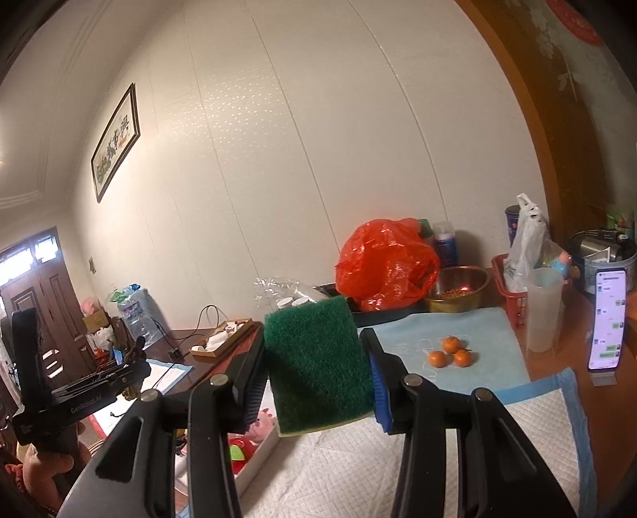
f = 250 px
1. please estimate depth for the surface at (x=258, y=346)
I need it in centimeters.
10.0 cm.
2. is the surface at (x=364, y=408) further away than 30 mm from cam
Yes.
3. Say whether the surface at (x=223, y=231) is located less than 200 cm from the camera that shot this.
Yes.
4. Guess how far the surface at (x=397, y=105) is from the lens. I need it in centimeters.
61.6 cm.
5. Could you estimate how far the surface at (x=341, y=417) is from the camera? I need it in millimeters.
84 mm.
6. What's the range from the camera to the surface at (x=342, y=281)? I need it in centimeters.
62.9 cm.
